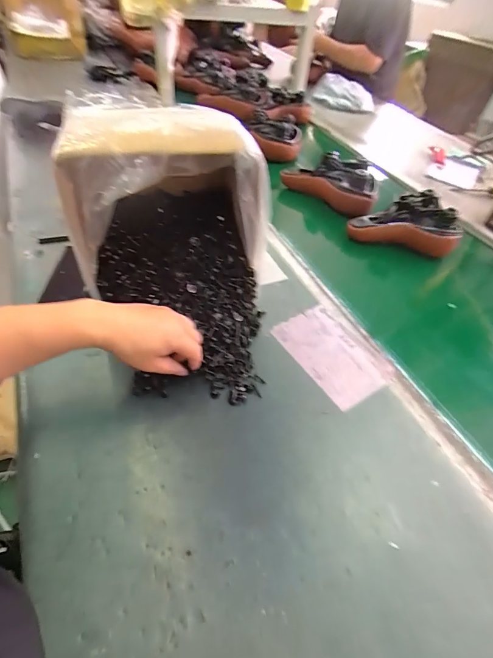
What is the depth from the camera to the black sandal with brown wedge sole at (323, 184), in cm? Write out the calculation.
Opposite edges: (282, 171), (369, 212)
Actual size parallel to the image plane ≈ 25.4 cm
Apparent size = √((369 - 282)² + (212 - 171)²) = 96 px
Focal length ≈ 340 px
Depth = focal length · actual size / apparent size = 340 · 25.4 / 96 = 90.0 cm
